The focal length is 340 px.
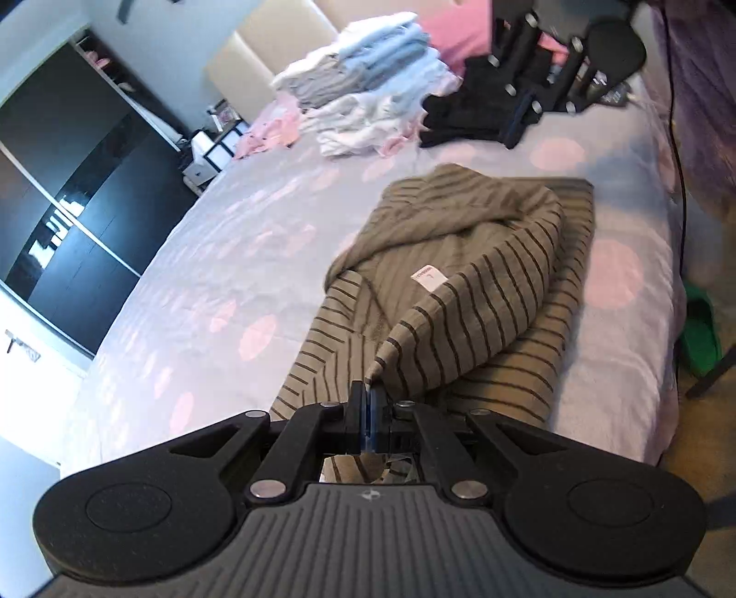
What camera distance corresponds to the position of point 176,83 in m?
1.711

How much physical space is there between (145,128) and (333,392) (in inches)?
106.77

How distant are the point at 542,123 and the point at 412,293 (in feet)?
1.109

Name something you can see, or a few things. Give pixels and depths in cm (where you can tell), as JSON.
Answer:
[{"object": "bed", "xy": [239, 258], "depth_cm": 66.3}, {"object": "black garment", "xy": [465, 115], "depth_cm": 43.5}, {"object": "brown striped shirt", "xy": [465, 275], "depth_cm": 19.0}, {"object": "white label", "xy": [428, 278]}]

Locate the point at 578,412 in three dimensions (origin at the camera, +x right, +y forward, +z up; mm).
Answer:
(137, 190, -69)

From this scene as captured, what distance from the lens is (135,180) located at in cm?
194.1

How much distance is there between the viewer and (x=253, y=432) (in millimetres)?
81

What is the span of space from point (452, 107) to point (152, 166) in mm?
2423

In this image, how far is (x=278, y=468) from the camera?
66 millimetres

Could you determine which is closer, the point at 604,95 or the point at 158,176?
the point at 604,95

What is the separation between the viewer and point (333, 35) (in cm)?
98.9

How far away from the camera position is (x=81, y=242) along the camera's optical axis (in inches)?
68.65

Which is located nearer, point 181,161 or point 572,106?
point 572,106

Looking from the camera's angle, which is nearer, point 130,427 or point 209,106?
point 130,427

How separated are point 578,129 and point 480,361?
1.149 ft

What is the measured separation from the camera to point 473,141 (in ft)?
1.416

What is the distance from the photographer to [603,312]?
8.46 inches

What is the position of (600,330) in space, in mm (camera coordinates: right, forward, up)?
(167, 210, -16)
